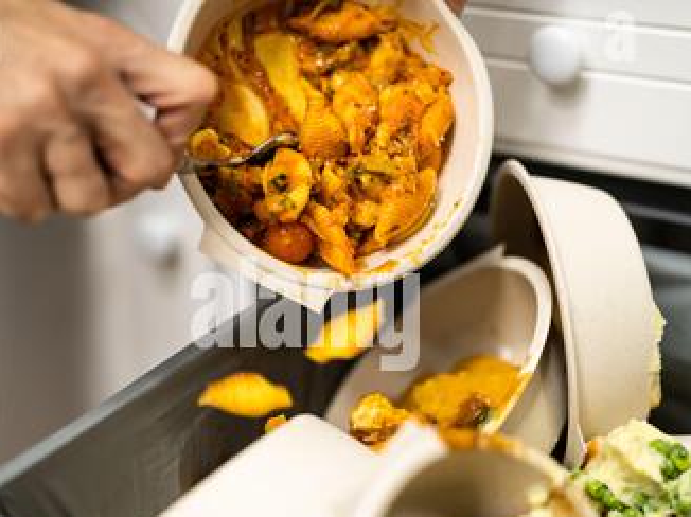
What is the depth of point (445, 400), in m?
0.829
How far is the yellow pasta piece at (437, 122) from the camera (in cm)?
77.2
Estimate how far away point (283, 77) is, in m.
0.772
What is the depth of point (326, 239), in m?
0.741
